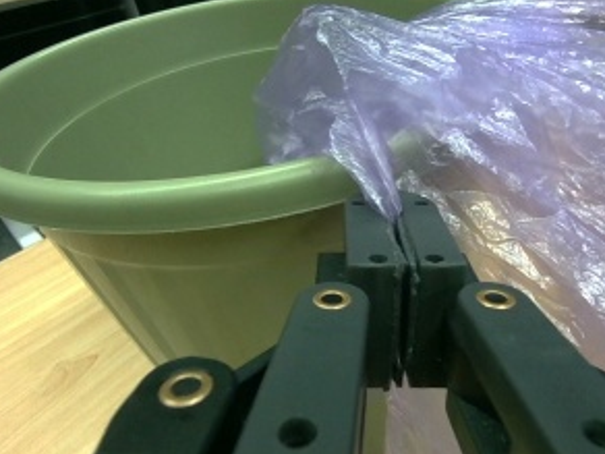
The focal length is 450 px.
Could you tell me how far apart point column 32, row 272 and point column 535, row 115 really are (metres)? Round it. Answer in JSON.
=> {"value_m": 0.43}
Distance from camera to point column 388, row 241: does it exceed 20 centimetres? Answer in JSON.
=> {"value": false}
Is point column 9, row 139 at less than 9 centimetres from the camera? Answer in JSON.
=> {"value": false}
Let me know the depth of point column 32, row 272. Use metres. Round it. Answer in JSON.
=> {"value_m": 0.42}
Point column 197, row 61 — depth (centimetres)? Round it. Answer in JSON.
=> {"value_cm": 27}
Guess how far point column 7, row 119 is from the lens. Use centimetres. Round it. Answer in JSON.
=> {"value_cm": 19}
